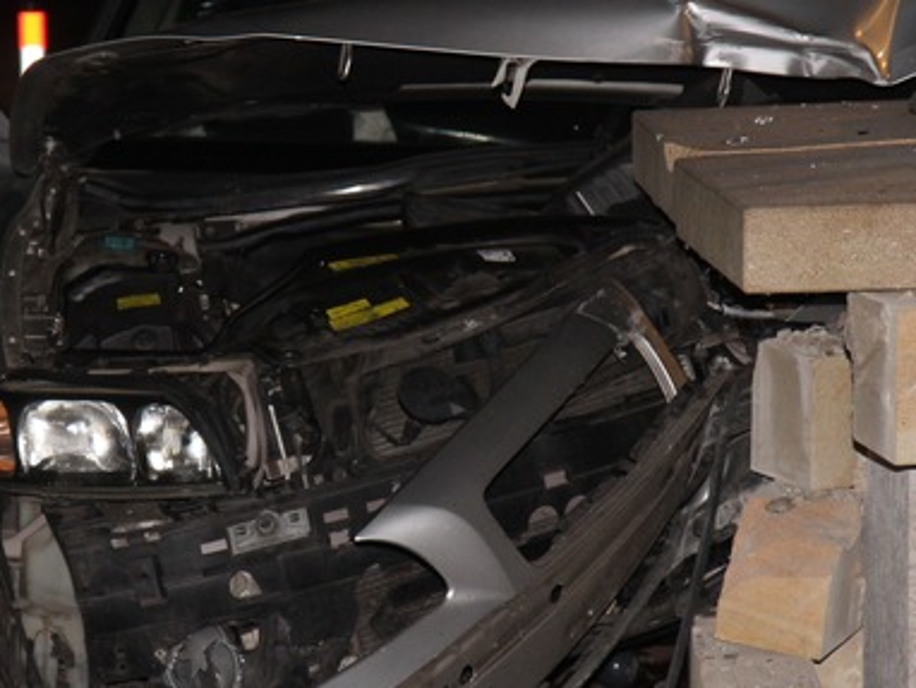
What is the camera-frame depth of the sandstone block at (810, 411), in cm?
412.9
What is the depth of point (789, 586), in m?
4.078
